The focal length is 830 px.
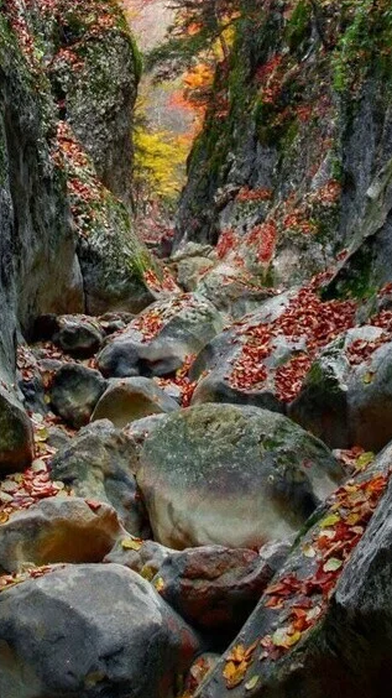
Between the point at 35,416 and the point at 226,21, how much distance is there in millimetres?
18325

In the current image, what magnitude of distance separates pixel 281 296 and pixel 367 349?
3831mm

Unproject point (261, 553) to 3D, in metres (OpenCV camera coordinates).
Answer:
(0.45, 1.40, 6.08)

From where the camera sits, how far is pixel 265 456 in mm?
7125

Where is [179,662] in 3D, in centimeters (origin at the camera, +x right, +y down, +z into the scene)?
(-11, 193, 552)

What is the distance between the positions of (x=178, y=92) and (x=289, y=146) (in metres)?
23.4

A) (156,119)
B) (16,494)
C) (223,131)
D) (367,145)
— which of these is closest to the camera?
(16,494)

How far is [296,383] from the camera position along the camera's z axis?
9651mm

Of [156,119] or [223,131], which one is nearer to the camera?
[223,131]

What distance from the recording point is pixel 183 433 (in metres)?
7.43

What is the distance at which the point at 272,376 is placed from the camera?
32.3ft

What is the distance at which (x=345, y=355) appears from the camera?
8.77 meters

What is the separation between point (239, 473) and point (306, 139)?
12.5 m

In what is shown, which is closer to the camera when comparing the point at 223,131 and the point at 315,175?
the point at 315,175

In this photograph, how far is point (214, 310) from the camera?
13.1 metres

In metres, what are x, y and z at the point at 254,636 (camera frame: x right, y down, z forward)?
(0.32, 1.60, 4.99)

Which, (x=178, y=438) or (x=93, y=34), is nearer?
(x=178, y=438)

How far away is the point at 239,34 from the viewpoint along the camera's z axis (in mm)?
23684

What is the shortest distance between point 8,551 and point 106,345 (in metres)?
5.90

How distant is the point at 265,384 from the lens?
31.8 ft

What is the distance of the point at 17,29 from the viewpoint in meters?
13.0

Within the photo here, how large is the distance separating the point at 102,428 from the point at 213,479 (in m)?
1.38

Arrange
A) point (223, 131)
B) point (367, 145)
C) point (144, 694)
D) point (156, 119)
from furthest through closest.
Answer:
point (156, 119) → point (223, 131) → point (367, 145) → point (144, 694)
